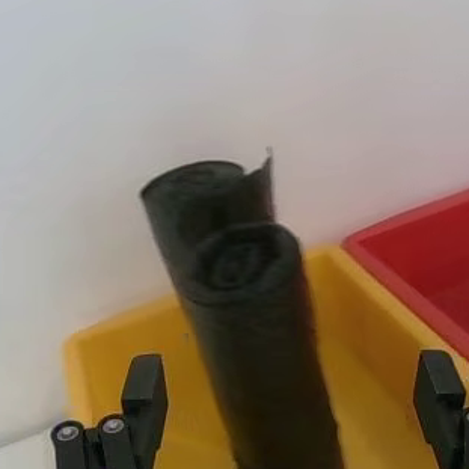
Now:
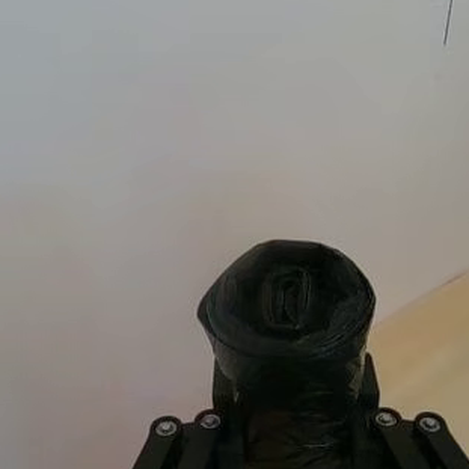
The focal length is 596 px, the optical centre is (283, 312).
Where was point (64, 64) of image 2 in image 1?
out of view
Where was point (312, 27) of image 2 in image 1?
out of view
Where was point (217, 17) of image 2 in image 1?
out of view
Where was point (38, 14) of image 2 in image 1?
out of view
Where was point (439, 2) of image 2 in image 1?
out of view
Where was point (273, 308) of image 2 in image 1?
moved
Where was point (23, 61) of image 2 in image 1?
out of view
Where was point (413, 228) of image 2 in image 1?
out of view
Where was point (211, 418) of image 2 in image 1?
on the gripper
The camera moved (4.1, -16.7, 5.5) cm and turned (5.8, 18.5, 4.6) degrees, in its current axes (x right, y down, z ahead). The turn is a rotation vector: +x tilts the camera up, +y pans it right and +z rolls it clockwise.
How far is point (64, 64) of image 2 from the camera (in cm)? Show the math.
Same point in image 1: out of view, so can't triangulate
Depth by eye ≈ 29.3 cm
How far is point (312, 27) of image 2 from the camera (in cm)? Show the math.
Same point in image 1: out of view, so can't triangulate
Depth by eye ≈ 39.3 cm
